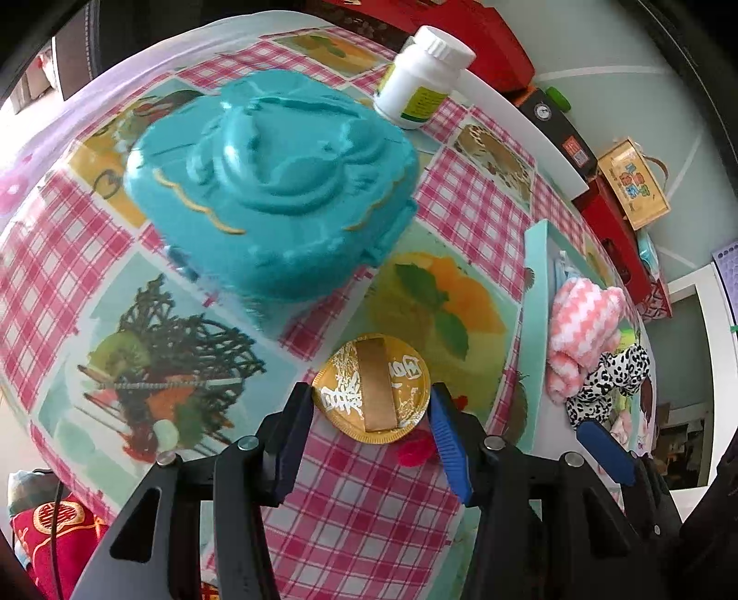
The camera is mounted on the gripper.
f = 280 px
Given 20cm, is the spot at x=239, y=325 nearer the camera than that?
Yes.
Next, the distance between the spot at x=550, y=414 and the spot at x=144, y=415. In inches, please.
10.7in.
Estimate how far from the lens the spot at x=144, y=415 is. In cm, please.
9.4cm.
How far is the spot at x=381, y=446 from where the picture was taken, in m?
0.136m.
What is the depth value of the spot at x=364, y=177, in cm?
6.9cm.
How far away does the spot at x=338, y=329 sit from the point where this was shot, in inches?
5.8in.
